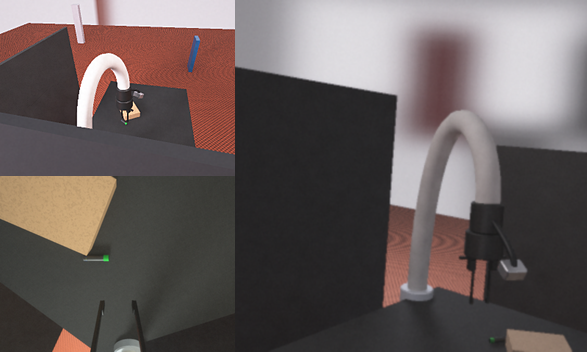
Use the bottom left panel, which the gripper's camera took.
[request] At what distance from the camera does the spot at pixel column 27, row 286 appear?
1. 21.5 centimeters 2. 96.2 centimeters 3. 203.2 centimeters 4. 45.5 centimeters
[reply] 1
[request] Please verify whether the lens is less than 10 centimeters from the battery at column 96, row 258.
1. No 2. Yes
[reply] 1
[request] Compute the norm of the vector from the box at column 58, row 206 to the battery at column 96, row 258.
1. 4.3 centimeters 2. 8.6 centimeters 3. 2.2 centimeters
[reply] 2
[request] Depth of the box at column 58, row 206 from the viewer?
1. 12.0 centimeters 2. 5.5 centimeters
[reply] 1
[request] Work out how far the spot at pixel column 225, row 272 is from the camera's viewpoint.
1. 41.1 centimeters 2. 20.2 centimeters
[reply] 2
